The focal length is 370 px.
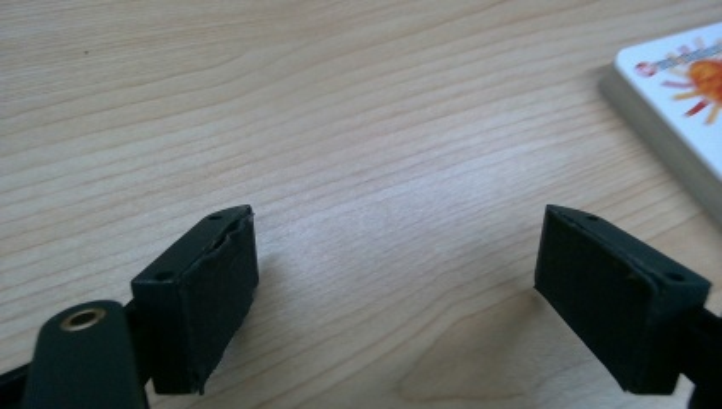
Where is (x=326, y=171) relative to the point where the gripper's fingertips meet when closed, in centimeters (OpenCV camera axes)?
(-2.1, -1.9, 0.8)

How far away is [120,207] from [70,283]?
0.025m

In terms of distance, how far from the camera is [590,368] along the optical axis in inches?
3.80

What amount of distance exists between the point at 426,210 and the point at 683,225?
8.2 centimetres

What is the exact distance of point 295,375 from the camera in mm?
94

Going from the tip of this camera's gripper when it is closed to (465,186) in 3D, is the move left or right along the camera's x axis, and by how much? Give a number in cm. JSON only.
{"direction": "right", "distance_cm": 2.5}

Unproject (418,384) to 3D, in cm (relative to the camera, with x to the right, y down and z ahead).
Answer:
(1.4, 4.6, 9.4)

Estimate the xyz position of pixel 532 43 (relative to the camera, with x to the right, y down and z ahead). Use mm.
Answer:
(72, -68, 154)

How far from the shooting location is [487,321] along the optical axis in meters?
0.102

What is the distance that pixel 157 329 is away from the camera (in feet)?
0.202

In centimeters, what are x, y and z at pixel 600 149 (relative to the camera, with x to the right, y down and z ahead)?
(8.4, -2.0, 13.0)

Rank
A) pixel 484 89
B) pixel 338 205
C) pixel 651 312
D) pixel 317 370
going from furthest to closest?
pixel 484 89, pixel 338 205, pixel 317 370, pixel 651 312

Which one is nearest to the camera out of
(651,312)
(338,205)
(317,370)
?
(651,312)

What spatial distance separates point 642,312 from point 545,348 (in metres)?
0.043

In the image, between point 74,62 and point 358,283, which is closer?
point 358,283

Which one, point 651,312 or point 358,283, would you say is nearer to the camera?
point 651,312

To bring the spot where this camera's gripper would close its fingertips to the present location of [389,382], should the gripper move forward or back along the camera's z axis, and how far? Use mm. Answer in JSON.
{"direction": "back", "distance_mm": 20}

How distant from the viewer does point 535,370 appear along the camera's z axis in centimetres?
9.6

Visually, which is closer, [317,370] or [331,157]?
[317,370]

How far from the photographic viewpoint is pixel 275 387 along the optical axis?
9.3 cm

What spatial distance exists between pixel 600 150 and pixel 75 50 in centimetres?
20.1

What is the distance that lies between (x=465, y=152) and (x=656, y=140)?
6.9 cm

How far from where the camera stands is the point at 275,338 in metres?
0.098

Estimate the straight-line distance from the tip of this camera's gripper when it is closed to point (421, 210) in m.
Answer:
0.011

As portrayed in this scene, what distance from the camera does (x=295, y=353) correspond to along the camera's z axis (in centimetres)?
9.6

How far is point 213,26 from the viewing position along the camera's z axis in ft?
0.501

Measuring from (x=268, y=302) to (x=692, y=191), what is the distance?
141mm
